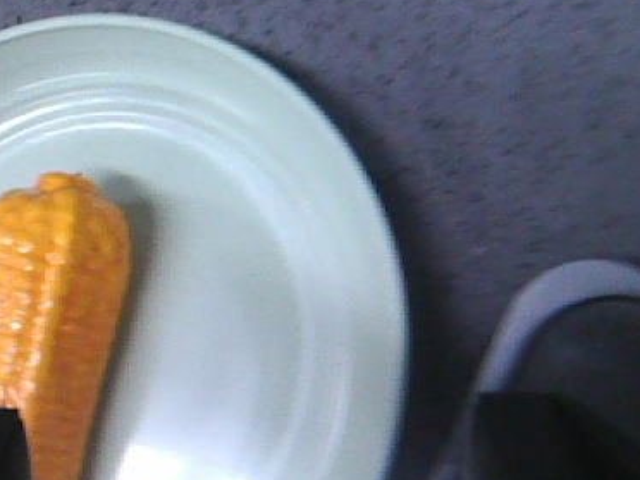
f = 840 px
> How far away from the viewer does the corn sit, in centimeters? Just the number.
20.7
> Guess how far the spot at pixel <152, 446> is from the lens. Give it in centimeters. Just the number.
23.7
